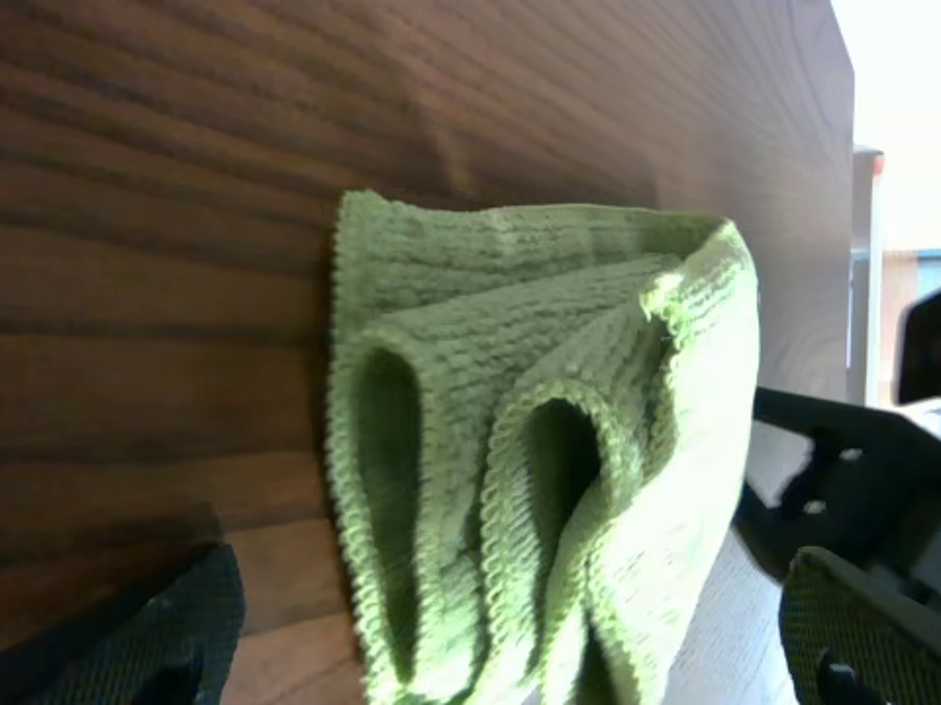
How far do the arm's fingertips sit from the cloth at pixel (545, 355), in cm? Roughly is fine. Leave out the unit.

4

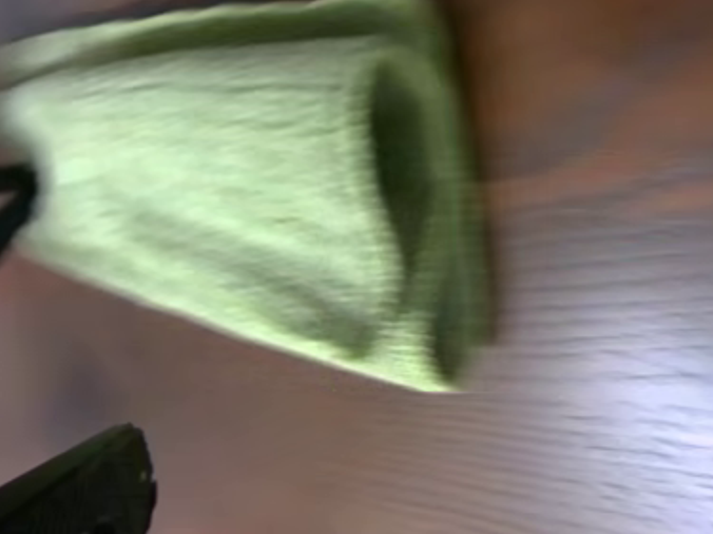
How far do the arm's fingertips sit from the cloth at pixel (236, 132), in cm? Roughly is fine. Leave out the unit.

11

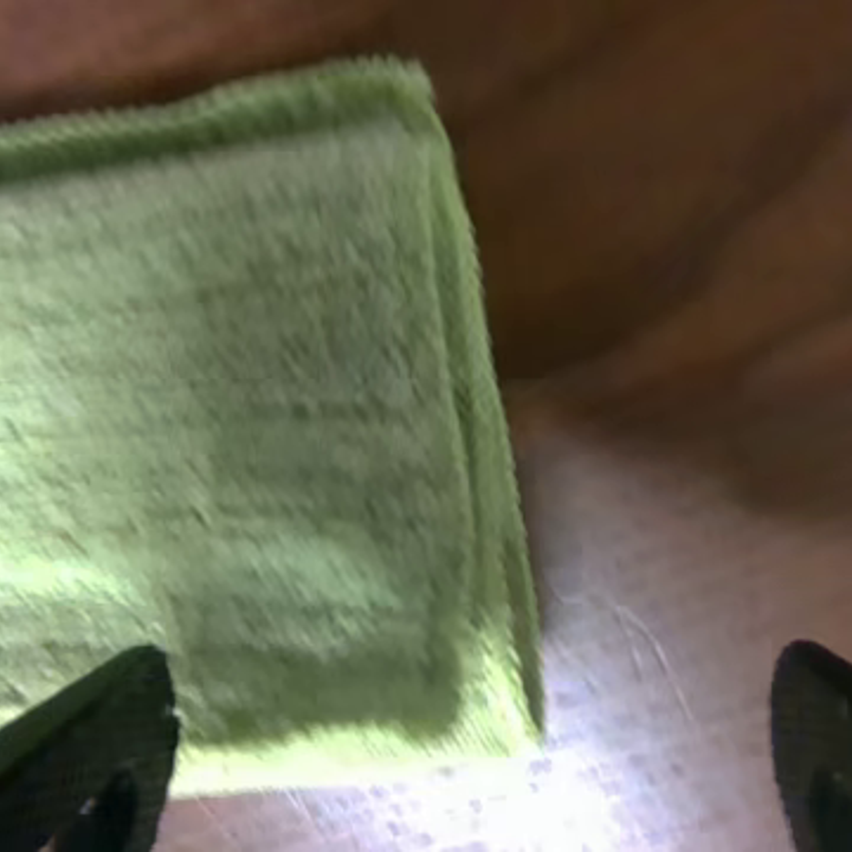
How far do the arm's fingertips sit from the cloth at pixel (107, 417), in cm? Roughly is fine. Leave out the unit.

7

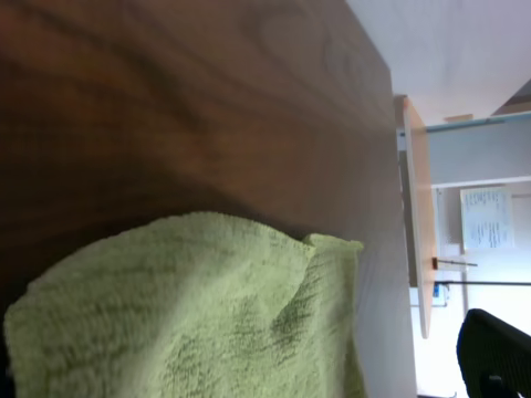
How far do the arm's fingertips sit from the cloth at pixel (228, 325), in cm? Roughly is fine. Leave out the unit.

6

